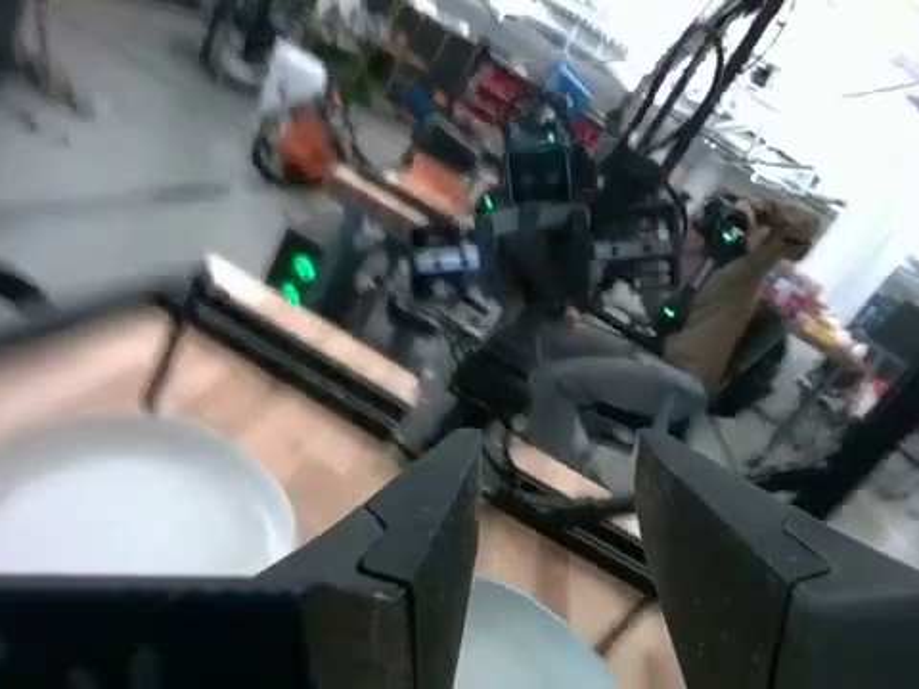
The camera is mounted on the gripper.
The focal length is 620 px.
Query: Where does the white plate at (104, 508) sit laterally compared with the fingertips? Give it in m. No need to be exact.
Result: Left by 0.26 m
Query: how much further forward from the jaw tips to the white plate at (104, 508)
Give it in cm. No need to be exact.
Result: 22 cm
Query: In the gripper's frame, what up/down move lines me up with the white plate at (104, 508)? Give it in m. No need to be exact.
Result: Down by 0.16 m
